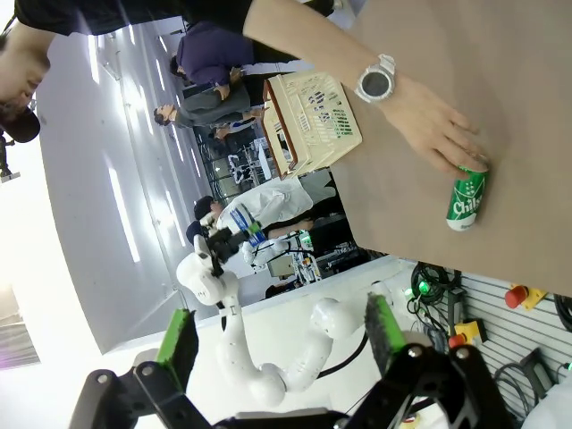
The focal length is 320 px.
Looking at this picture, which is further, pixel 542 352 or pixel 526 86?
pixel 542 352

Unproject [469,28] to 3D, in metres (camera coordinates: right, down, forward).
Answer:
(0.263, -0.277, 0.347)

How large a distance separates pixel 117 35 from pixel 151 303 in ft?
13.356

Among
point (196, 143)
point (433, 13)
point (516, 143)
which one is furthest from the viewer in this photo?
point (196, 143)

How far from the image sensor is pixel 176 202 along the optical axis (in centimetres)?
523.9

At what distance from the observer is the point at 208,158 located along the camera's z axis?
5.889 metres

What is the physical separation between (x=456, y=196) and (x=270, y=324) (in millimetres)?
1691

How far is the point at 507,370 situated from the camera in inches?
25.22

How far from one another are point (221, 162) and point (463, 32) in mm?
5848

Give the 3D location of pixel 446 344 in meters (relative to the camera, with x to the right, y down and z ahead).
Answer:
(0.536, 0.412, 0.930)

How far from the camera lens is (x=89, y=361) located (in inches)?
74.21

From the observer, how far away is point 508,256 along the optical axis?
43.6 centimetres

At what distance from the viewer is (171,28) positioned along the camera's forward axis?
18.204 ft

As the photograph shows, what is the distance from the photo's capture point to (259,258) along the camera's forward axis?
3.471m

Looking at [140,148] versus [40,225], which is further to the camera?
[140,148]

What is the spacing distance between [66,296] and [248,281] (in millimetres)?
4027

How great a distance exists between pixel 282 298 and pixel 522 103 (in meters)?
1.873

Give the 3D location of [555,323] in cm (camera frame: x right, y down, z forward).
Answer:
(54.9, 20.7, 46.4)

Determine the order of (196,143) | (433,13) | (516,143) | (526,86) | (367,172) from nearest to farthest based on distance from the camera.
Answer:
(526,86) < (516,143) < (433,13) < (367,172) < (196,143)

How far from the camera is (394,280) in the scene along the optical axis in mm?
1058

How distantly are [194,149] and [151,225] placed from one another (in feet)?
8.001

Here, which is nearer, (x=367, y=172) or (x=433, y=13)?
(x=433, y=13)

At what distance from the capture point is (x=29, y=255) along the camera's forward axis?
70.41 inches
